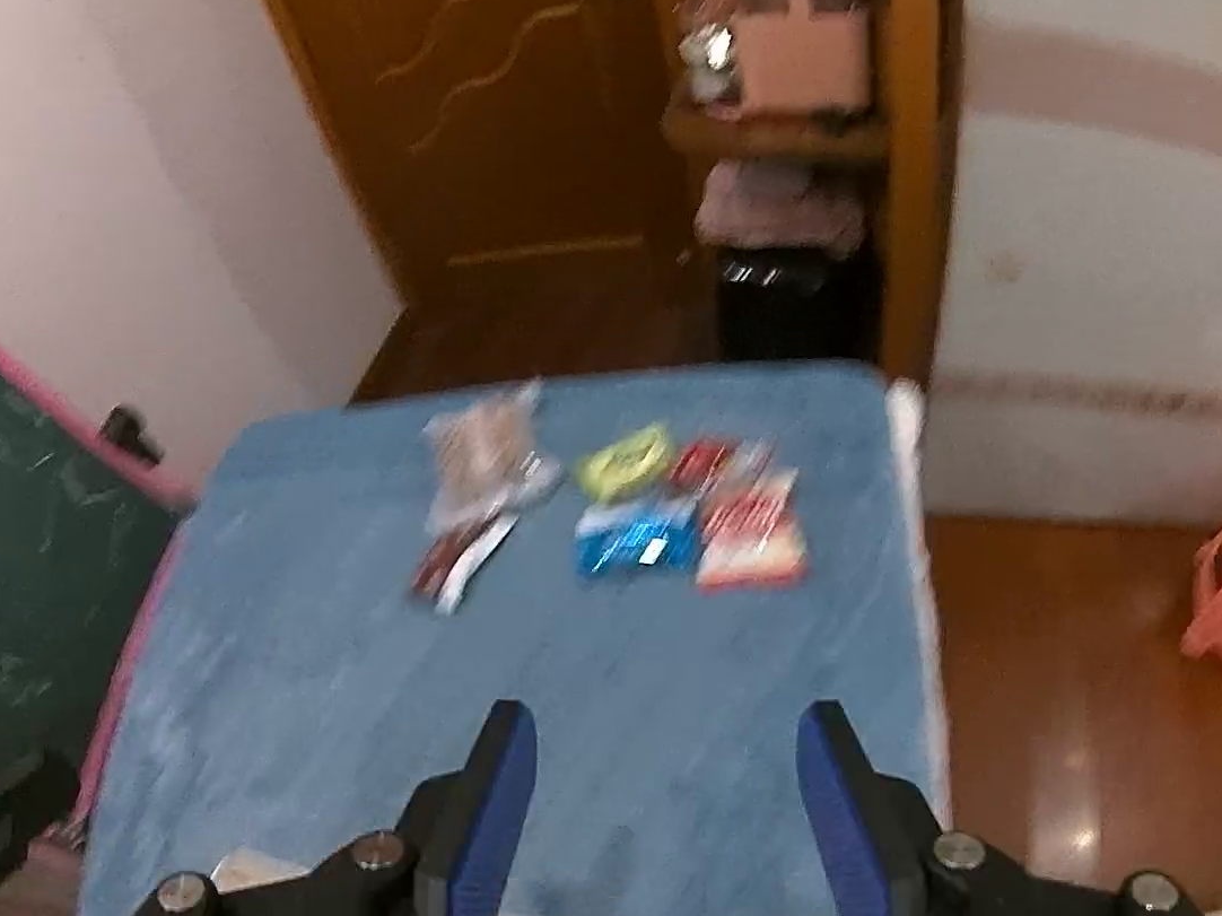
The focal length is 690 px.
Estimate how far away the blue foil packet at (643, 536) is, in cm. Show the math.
Real span ≈ 8.5 cm
Edge pixels: (575, 542), (696, 533)
Span in the image = sqrt((696 - 575)^2 + (542 - 533)^2) = 121 px
Depth = focal length * real span / span in the image = 690 * 8.5 / 121 = 48.5 cm
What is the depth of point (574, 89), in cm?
121.6
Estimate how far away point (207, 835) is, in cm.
40.4
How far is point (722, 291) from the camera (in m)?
1.171
